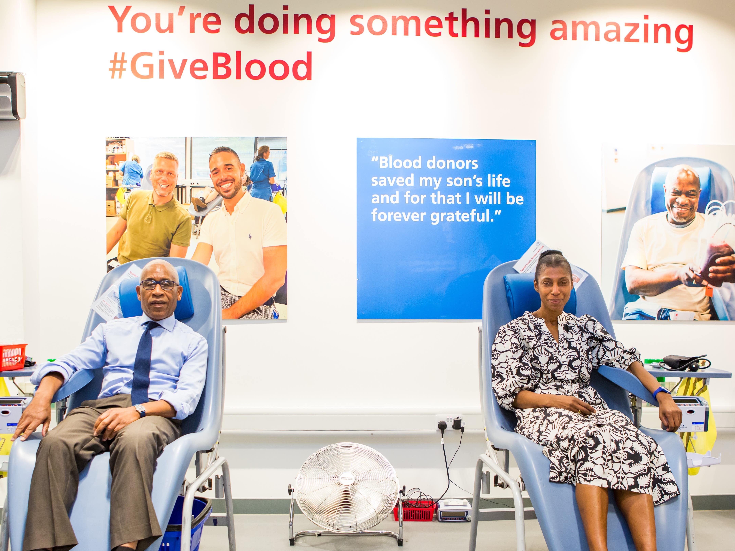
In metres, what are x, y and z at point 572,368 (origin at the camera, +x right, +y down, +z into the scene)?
(0.82, 0.37, 2.15)

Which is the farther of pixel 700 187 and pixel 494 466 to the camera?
pixel 700 187

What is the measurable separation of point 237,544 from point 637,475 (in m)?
1.77

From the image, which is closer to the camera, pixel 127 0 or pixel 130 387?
pixel 130 387

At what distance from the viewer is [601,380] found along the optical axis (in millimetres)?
2262

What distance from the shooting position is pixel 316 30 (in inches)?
112

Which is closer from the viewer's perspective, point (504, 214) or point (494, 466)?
point (494, 466)

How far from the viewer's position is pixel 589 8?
116 inches

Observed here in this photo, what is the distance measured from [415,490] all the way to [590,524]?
137 centimetres

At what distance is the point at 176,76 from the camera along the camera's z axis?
280 cm

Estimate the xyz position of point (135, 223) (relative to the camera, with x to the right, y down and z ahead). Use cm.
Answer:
(-123, -28, 278)

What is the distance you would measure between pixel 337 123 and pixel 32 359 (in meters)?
1.86

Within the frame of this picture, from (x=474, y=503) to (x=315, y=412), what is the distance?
99 centimetres

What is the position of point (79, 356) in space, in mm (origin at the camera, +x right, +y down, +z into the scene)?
(-1081, 303, 1973)

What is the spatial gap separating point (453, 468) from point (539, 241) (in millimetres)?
1300

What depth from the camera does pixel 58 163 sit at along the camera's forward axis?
109 inches

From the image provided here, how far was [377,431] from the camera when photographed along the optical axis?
2.82m

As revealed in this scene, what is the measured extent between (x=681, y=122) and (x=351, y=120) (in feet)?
5.96

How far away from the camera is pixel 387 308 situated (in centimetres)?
286

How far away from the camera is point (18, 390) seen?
264 centimetres

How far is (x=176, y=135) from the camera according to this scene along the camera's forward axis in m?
2.81
